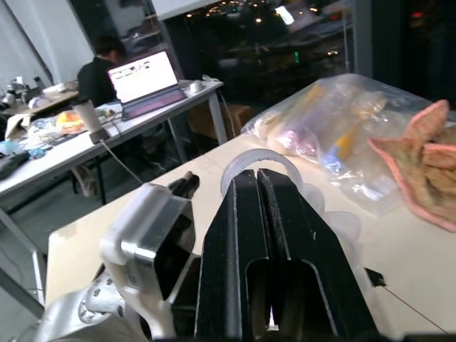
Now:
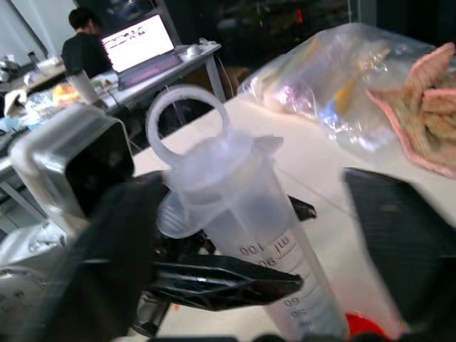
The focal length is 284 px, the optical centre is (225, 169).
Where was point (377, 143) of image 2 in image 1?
[380, 192]
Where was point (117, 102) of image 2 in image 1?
[119, 132]
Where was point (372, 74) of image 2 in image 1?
[373, 123]
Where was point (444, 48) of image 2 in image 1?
[439, 104]
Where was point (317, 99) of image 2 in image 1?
[320, 145]
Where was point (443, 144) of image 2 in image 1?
[444, 198]
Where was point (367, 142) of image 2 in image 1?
[369, 191]
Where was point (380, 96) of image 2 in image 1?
[382, 146]
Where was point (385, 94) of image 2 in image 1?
[386, 144]
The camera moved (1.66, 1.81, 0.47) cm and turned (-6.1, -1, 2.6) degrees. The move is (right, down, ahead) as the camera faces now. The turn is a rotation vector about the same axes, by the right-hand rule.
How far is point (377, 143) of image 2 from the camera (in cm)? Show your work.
Same point in image 1: (380, 192)
Lens distortion: small
With the camera's turn undone = (380, 192) rotated by (6.1, 1, -2.6) degrees = (386, 155)
Parallax in y = 155 − 143 = 12 px
Pixels from centre = 155 − 169 = -14 px
Depth = (focal length × move down − pixels from centre × move ahead) / parallax = (284 × 1.81 − (-14) × 0.47) / 12 = (514.04 − (-6.58)) / 12 = 520.62 / 12 = 43.4 cm
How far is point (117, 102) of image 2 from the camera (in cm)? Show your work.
Same point in image 1: (119, 132)
Lens distortion: small
With the camera's turn undone = (119, 132) rotated by (6.1, 1, -2.6) degrees = (120, 106)
Parallax in y = 106 − 102 = 4 px, too small to triangulate
Estimated depth ≈ 126.7 cm
